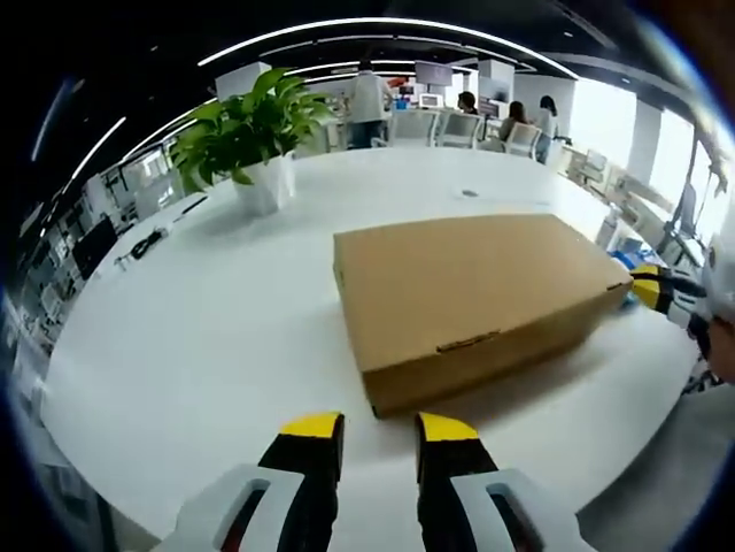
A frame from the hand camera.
Distance of the white pot seen at (268, 188) from the lens? Answer: 448 millimetres
Which is nearest the camera out of the round white table seen at (207, 345) and pixel (180, 259)? Answer: The round white table seen at (207, 345)
How much more distant from the viewpoint is pixel (518, 378) than pixel (411, 300)? Answer: 44 millimetres
Pixel (569, 422): less than 77 millimetres from camera? Write 1 for yes and 0 for no. Answer: 0
distance from camera to pixel (436, 270)? Answer: 187 millimetres
hey which is further back, pixel (292, 152) or pixel (316, 372) Answer: Pixel (292, 152)
Pixel (436, 270) is how far from the round white table seen at (207, 345)? Answer: 288 millimetres
